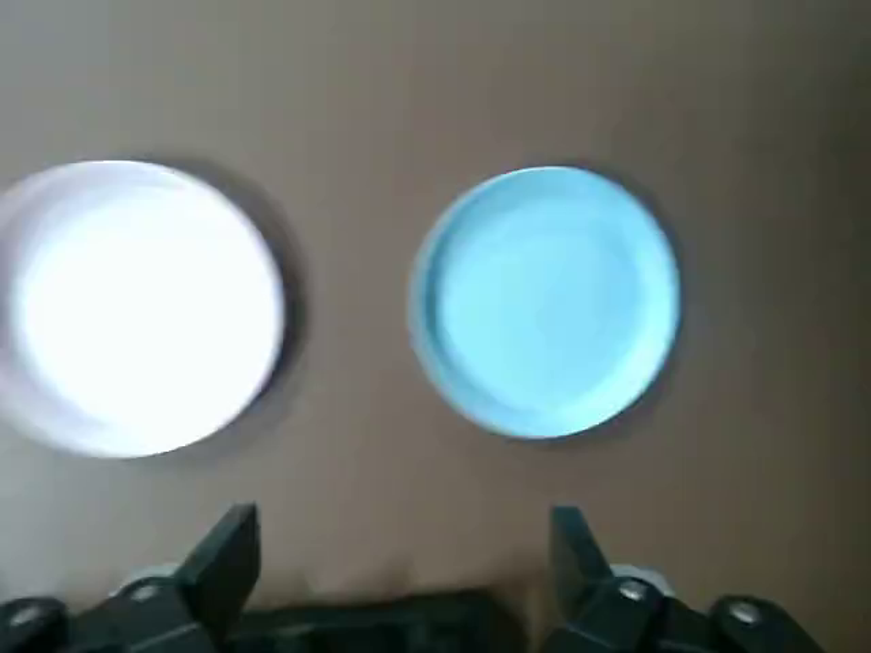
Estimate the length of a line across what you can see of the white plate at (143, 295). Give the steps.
True size ~ 18.8 cm
Opposite edges: (142, 162), (142, 455)
Size in the image = 455 - 162 = 293 px
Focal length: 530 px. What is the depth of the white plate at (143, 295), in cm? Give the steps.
Depth = focal length * true size / size in the image = 530 * 18.8 / 293 = 34.0 cm
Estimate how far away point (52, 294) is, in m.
0.339
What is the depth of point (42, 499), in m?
0.352
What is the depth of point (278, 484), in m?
0.369
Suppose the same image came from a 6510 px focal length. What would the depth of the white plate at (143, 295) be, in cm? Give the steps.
Depth = focal length * true size / size in the image = 6510 * 18.8 / 293 = 417.7 cm
